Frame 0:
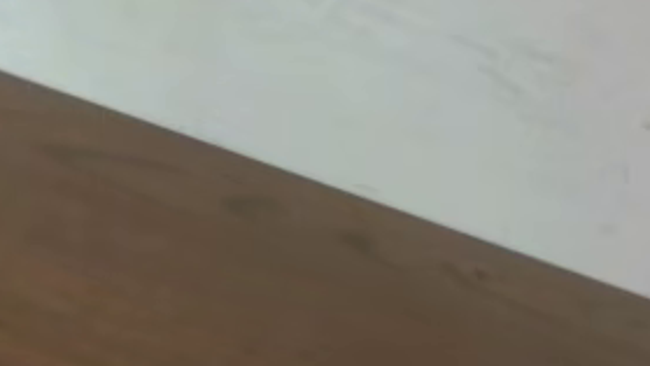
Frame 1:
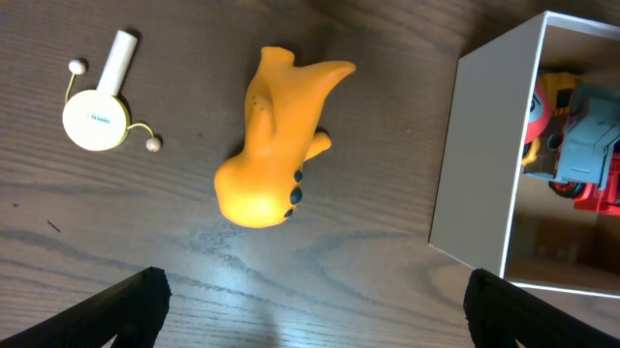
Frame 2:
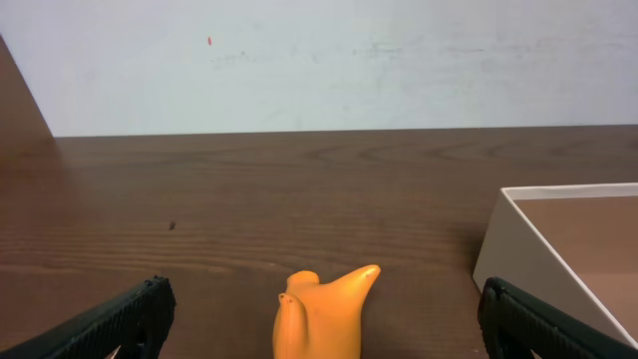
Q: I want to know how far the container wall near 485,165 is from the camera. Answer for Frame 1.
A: About 24.1 cm.
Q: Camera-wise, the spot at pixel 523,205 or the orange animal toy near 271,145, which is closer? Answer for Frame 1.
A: The orange animal toy near 271,145.
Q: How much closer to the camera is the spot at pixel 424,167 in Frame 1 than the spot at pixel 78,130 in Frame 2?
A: 30.9 cm.
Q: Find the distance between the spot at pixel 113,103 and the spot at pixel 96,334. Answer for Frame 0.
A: About 28.1 cm.
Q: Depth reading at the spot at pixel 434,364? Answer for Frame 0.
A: About 46.4 cm.
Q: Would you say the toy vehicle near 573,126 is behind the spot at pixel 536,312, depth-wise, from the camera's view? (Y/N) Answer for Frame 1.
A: Y.
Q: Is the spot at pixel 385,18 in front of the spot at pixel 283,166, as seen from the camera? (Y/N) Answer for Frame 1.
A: N.
